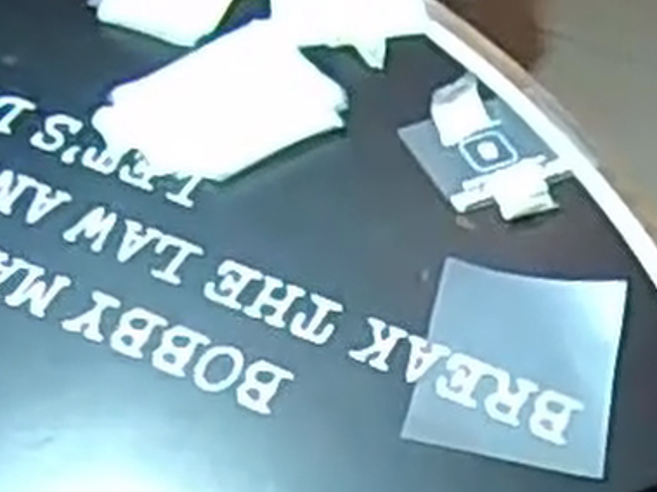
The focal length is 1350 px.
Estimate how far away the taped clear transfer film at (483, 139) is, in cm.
61.1
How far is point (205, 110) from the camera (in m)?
0.607
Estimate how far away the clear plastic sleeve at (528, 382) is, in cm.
53.8
